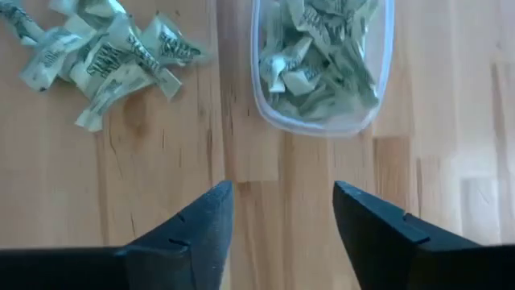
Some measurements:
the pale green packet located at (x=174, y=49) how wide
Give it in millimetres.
In reality, the pale green packet located at (x=174, y=49) is 26 mm wide.

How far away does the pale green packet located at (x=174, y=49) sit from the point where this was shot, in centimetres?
Along the camera's viewing axis, the pale green packet located at (x=174, y=49) is 19 cm out.

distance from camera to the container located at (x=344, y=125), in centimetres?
In camera coordinates, the container located at (x=344, y=125) has a depth of 18 cm.

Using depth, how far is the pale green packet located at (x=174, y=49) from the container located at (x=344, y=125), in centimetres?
The vector from the pale green packet located at (x=174, y=49) to the container located at (x=344, y=125) has a length of 13 cm.

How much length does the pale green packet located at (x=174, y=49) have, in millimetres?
The estimated length of the pale green packet located at (x=174, y=49) is 42 mm.

